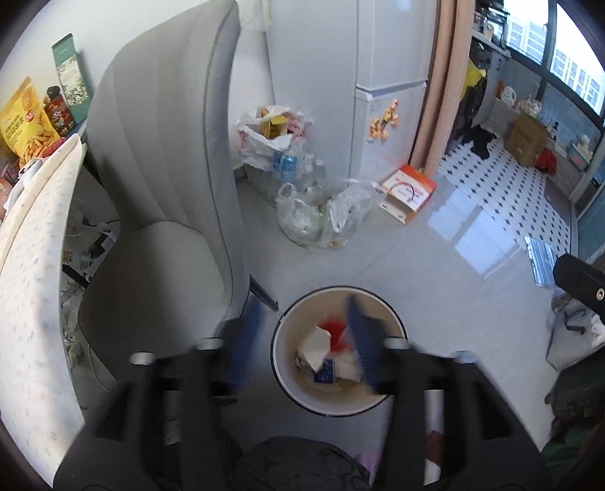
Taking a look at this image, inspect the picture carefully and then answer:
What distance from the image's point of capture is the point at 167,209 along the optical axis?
488 millimetres

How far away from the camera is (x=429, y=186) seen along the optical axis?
99.5cm

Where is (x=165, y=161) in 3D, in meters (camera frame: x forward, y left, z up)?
(0.383, 0.269, 0.160)

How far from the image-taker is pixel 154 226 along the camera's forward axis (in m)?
0.512

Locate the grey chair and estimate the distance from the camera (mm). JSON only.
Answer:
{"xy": [163, 189], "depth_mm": 444}

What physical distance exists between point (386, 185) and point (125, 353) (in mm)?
1113

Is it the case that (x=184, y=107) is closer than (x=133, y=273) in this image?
Yes

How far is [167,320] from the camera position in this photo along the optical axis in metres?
0.380

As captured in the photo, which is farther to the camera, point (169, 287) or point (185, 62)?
point (169, 287)

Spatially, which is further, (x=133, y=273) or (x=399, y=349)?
(x=133, y=273)

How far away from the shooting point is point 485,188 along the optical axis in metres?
1.141

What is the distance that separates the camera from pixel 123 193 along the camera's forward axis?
0.444 metres

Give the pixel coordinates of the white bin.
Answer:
[393, 332]

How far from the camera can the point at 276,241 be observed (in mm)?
989

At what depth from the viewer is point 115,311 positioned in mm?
383

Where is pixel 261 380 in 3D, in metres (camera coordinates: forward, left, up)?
(0.692, 0.140, -0.476)

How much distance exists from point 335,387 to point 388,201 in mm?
808

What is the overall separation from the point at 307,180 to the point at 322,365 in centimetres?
68.6

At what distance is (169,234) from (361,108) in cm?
66.9
